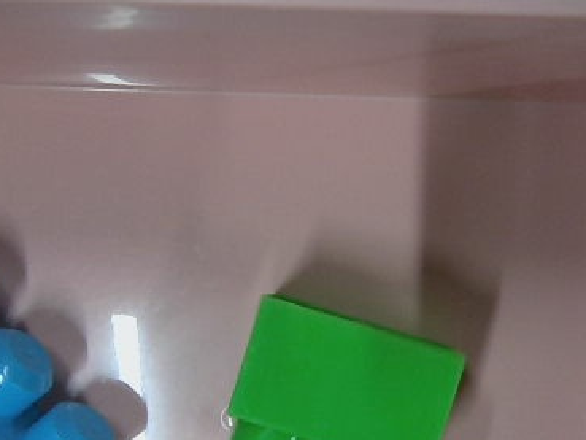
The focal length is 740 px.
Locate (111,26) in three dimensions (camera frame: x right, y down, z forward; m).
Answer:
(-0.040, -0.043, 0.171)

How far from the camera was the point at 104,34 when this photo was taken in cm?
17.9

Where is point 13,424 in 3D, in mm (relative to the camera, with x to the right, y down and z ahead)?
(-91, 67, 243)

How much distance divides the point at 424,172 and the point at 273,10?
11.0 cm

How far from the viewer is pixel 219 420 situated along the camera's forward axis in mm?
260

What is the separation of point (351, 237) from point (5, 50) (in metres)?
0.118

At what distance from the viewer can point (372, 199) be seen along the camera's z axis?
0.248 m

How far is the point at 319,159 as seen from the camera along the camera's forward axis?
249 millimetres

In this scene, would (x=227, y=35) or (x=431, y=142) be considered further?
(x=431, y=142)

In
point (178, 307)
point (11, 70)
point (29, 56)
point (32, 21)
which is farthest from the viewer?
point (178, 307)

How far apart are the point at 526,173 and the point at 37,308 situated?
0.175 meters

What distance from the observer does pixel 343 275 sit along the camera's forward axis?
0.251 metres

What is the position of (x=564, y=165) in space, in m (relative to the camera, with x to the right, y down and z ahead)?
(0.089, -0.018, 0.240)

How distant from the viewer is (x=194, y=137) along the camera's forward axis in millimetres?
254

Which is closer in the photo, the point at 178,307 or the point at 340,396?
the point at 340,396

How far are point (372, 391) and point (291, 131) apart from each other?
0.091 meters

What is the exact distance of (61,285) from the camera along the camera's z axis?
26.3 centimetres

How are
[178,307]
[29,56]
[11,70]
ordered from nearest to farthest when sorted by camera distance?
[29,56] < [11,70] < [178,307]

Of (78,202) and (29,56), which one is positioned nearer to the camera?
(29,56)

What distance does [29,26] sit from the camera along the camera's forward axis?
17.5 cm

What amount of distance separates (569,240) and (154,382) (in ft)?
0.495

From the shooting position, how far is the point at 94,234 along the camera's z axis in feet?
0.853

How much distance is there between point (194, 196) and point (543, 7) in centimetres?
14.3
